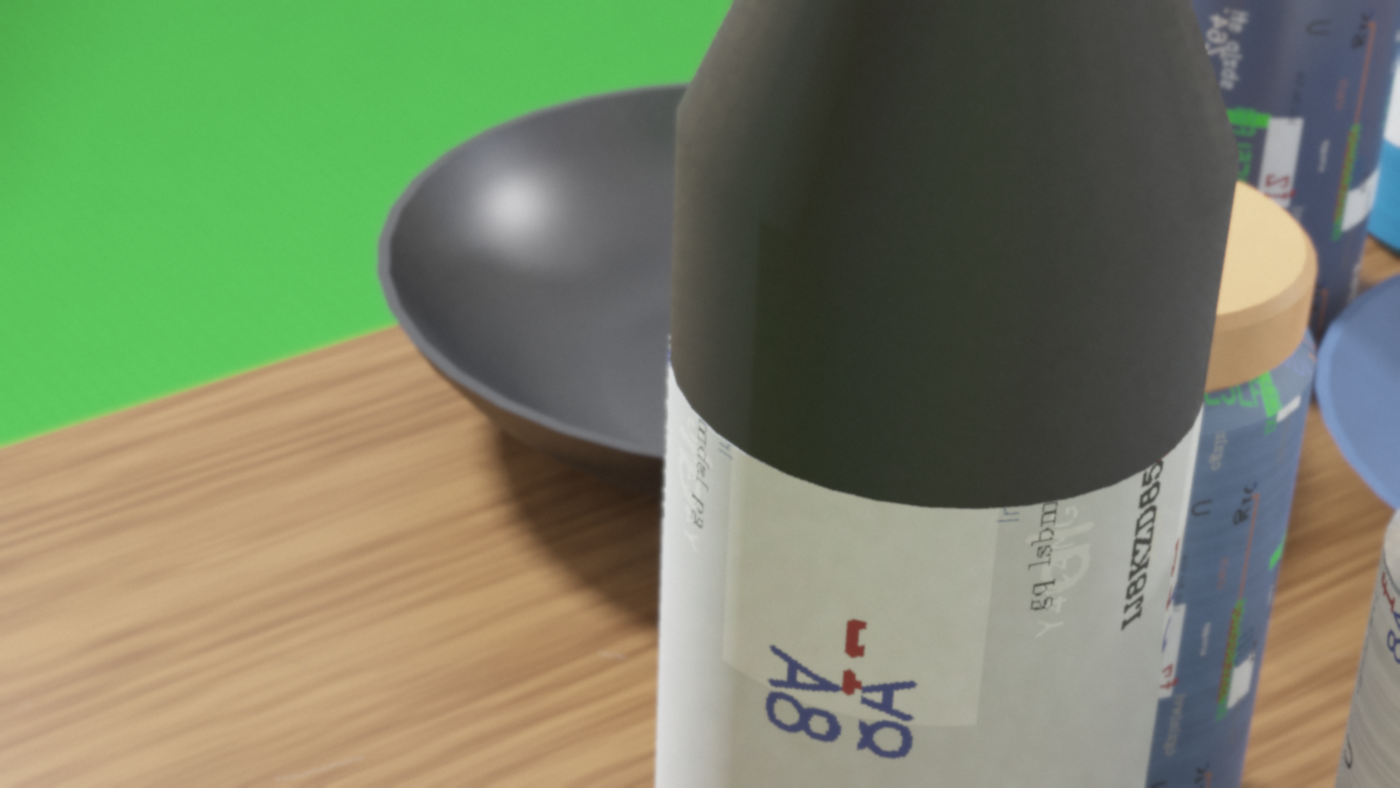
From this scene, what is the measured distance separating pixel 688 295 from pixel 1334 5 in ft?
0.985

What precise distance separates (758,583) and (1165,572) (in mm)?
59

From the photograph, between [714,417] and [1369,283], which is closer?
[714,417]

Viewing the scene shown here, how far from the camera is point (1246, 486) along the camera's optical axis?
17.87 inches

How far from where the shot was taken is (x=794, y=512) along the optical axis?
14.21 inches

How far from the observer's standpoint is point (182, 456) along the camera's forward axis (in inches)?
24.66

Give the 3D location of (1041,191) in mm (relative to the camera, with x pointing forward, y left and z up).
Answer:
(333, -42, 25)

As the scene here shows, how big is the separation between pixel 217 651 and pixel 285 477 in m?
0.065

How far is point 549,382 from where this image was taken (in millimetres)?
648

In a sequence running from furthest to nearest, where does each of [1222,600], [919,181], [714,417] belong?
[1222,600] → [714,417] → [919,181]

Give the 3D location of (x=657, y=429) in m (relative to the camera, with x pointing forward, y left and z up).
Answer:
(0.635, 0.010, -0.008)

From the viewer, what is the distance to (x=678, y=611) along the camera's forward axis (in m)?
0.393

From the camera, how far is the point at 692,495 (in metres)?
0.378

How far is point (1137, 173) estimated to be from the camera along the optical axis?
1.109 ft

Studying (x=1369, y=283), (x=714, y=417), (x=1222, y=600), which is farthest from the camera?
(x=1369, y=283)

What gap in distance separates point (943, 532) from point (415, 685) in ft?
0.741

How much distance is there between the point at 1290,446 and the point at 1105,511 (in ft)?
0.360

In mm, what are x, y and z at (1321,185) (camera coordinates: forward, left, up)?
(643, -148, 50)

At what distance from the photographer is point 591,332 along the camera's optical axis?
670 millimetres

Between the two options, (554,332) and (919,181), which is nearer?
(919,181)

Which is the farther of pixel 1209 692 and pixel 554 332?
pixel 554 332

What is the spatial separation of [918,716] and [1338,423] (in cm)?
26.6

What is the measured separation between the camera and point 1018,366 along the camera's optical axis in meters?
0.342
